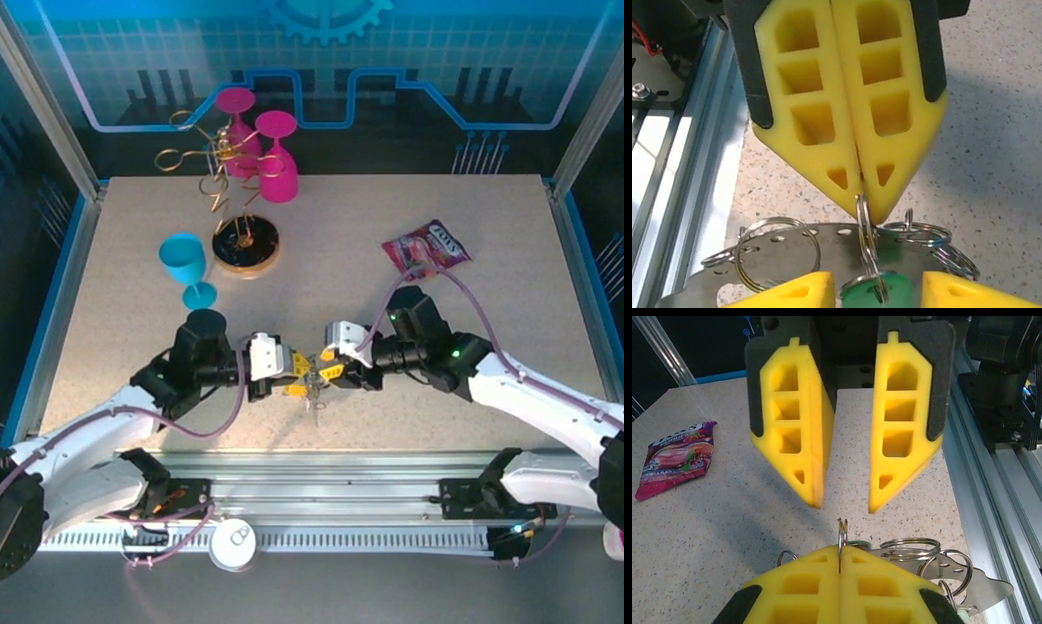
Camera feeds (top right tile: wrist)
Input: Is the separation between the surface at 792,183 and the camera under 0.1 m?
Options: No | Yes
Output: No
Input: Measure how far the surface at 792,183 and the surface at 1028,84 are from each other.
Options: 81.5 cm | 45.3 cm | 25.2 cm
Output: 25.2 cm
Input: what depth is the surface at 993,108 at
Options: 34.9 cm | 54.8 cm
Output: 34.9 cm
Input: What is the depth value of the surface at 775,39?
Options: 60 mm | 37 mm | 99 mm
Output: 99 mm
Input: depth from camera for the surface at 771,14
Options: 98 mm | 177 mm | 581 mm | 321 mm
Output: 98 mm
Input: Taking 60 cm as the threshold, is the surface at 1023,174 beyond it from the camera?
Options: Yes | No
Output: No
